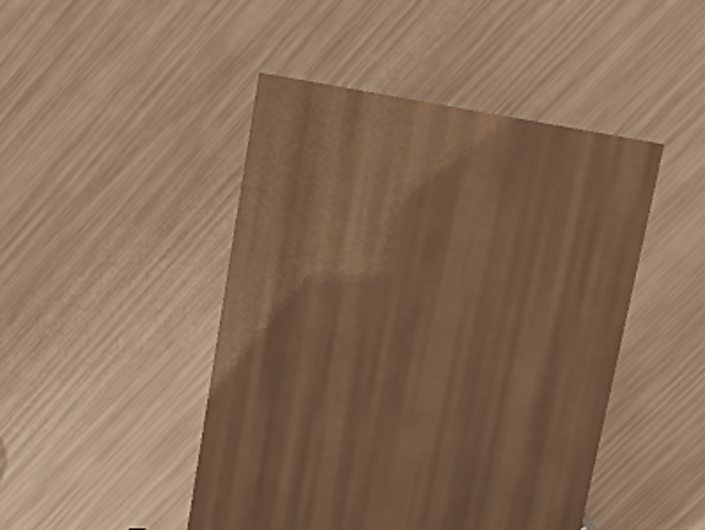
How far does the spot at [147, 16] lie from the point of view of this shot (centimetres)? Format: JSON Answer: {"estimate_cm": 16}
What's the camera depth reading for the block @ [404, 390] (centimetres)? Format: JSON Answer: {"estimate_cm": 8}
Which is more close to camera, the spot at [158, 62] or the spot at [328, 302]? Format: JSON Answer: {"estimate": "spot at [328, 302]"}
